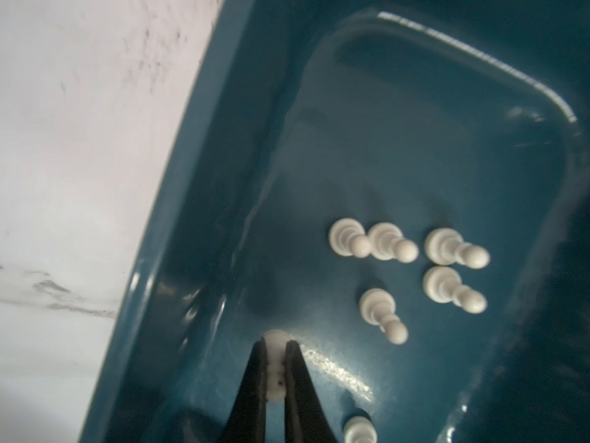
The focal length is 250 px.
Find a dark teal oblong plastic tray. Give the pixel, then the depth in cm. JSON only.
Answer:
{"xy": [170, 230], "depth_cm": 4.9}

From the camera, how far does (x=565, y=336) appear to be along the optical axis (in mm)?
114

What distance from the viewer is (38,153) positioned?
10.3 cm

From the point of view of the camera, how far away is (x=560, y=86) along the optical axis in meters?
0.112

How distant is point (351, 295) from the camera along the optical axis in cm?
12.1

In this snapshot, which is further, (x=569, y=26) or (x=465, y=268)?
(x=465, y=268)

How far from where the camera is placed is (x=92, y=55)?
0.100 meters

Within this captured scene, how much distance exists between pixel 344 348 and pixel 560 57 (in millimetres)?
144

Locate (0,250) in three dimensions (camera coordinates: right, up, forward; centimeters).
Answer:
(-13.8, -1.3, 10.6)

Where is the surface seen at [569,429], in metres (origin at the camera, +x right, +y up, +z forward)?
(0.104, -0.074, 0.105)

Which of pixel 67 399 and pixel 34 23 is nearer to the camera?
pixel 34 23

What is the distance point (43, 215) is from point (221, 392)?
0.377ft

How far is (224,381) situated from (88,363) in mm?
68

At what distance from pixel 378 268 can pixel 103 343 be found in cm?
13.7

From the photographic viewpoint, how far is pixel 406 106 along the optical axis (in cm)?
11.2

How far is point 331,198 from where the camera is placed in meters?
0.114

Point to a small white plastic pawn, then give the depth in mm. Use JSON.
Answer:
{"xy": [275, 378], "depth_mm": 82}

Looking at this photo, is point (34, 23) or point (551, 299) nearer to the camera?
point (34, 23)

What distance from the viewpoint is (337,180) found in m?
0.114
